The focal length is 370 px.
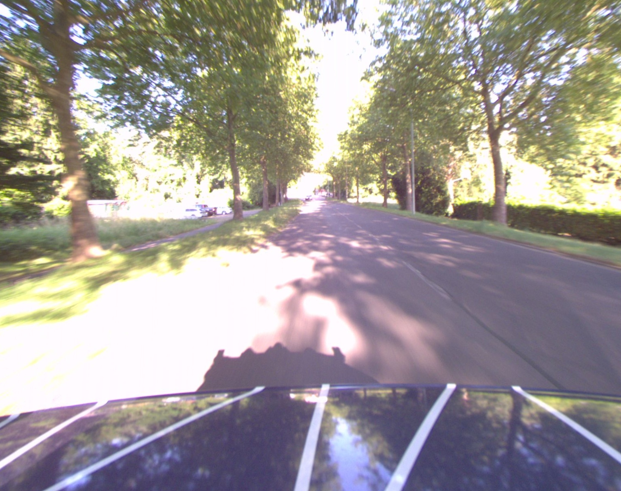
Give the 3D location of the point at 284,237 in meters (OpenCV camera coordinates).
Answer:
(-1.00, -0.37, 15.59)

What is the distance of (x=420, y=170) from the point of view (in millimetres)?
43231

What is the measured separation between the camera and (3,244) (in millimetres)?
18059

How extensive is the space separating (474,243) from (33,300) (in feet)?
37.0

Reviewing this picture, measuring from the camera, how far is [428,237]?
13.8 meters

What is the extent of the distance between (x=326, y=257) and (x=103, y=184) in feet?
184

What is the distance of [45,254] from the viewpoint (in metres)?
18.2

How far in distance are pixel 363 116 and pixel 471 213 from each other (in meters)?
14.2

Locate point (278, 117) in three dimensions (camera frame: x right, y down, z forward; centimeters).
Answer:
(-221, -909, 2561)

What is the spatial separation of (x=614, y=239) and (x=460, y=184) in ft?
75.5

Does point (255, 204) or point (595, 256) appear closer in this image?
point (595, 256)

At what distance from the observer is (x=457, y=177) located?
34.5 metres

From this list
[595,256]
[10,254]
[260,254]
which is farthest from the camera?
[10,254]

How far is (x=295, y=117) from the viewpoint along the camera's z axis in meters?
22.8

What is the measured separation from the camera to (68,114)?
940cm

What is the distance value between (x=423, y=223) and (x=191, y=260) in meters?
13.8

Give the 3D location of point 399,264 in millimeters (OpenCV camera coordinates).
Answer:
(2161, 420, 8926)

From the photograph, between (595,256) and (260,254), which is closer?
(595,256)

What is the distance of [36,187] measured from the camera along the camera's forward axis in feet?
52.3

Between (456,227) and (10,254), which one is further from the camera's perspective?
(10,254)

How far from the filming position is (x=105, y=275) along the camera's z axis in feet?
28.0

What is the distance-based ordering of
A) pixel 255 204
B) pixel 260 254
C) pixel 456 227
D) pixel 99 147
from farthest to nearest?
pixel 255 204 > pixel 99 147 > pixel 456 227 > pixel 260 254

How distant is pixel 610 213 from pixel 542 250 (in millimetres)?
11533
